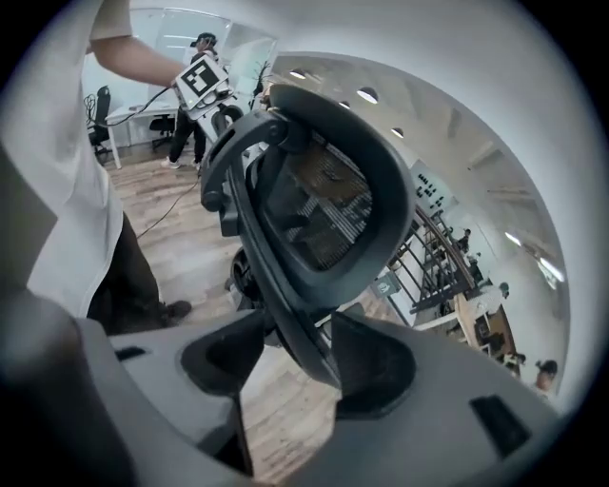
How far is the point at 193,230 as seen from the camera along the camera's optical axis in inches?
47.38

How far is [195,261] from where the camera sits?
3.455 ft

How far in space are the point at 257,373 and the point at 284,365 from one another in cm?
20.5

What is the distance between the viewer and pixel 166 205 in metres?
1.219

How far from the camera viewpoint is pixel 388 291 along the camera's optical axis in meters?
1.542

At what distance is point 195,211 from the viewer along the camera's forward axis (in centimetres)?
133.8

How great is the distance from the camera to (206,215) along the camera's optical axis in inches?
53.79

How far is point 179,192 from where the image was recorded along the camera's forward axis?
1.384 metres

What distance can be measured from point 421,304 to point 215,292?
2472 millimetres

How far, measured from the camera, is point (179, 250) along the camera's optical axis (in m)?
1.032

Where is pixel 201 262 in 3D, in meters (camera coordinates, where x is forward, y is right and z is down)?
(1.072, -0.827, 0.164)

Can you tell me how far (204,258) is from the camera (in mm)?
1102

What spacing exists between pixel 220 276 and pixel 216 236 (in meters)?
0.422

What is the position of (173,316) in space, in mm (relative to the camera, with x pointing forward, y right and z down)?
(744, -877, 515)

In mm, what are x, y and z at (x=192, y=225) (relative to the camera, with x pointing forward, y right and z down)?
(1226, -1053, -167)
